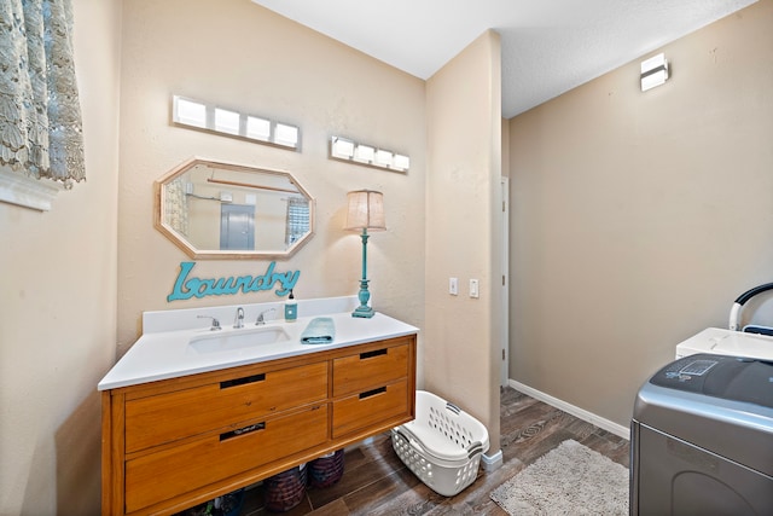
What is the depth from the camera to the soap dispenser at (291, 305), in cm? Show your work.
Opposite edges: (291, 288), (291, 321)
Physical span across the line of sight ~ 18.6 cm
Span in pixels = 321 - 288 = 33 px
Focal length ~ 280 px
Distance = focal length * physical span / span in pixels = 280 * 18.6 / 33 = 157.8 cm
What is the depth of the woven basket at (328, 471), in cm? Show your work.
Opposite edges: (342, 449), (311, 486)
Physical span across the line of sight ~ 26.5 cm
Span in pixels = sqrt((342 - 311)**2 + (486 - 449)**2) = 48 px
Distance = focal length * physical span / span in pixels = 280 * 26.5 / 48 = 154.6 cm
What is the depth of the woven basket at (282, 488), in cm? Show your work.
Opposite edges: (305, 464), (267, 510)
Physical span across the line of sight ~ 29.4 cm
Span in pixels = sqrt((305 - 267)**2 + (510 - 464)**2) = 60 px
Distance = focal length * physical span / span in pixels = 280 * 29.4 / 60 = 137.2 cm
